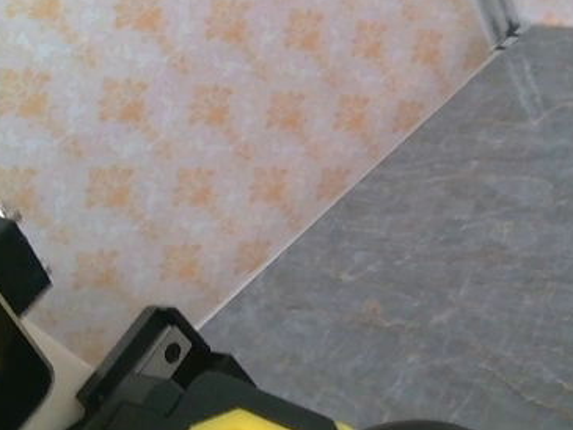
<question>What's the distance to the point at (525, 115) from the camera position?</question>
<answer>25.5 inches</answer>
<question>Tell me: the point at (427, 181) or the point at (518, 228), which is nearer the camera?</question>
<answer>the point at (518, 228)</answer>
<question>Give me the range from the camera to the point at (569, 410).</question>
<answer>15.3 inches</answer>
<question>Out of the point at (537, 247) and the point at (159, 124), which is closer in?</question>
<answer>the point at (537, 247)</answer>
